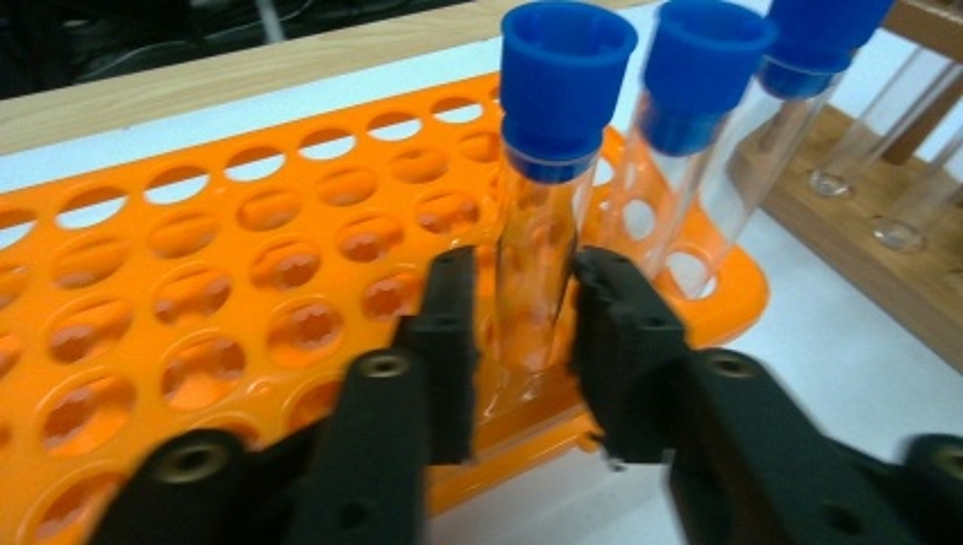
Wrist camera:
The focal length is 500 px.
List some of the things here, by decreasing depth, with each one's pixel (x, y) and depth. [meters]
clear glass test tube: [939, 187], 0.193 m
wooden test tube rack: [923, 289], 0.163 m
clear glass test tube: [925, 76], 0.155 m
orange test tube rack: [232, 284], 0.122 m
clear glass test tube: [761, 137], 0.088 m
clear glass test tube: [652, 191], 0.085 m
clear glass test tube: [537, 244], 0.080 m

